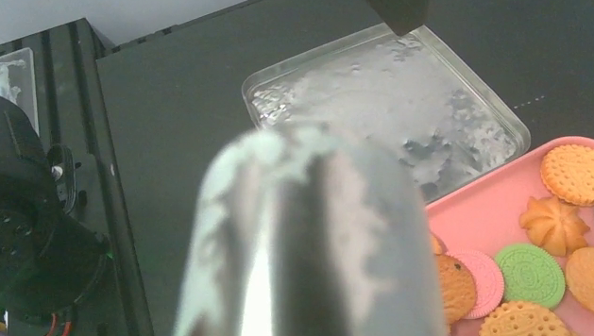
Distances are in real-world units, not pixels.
Between pixel (123, 330) and pixel (197, 88), the distance is 219 mm.
In camera coordinates, pixel (3, 296) has a depth of 242 mm.
When pixel (123, 330) and pixel (26, 101) are compared by distance to the camera, the closer is pixel (123, 330).
The actual distance between pixel (502, 12) and pixel (3, 296) is close to 462 mm.
Pixel (197, 88) is farther from the camera than pixel (4, 284) by 176 mm.
